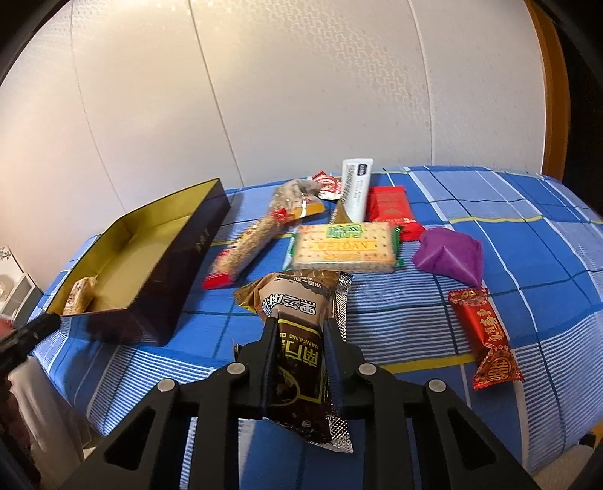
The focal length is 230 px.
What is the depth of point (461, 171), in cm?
30.2
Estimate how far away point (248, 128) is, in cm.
37.7
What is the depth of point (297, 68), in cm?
29.4
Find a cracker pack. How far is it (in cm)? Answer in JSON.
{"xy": [345, 247], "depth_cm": 19.1}
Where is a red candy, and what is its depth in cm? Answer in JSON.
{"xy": [486, 339], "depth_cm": 9.9}
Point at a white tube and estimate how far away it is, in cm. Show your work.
Pixel: (356, 189)
Edge pixels: (341, 189), (368, 190)
Apparent size = sqrt((368 - 341)**2 + (190 - 189)**2) = 27 px
Physical size ~ 3.2 cm
Distance from the camera = focal length * physical size / apparent size = 230 * 3.2 / 27 = 27.3 cm
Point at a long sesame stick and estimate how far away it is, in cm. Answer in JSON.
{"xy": [249, 249], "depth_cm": 22.1}
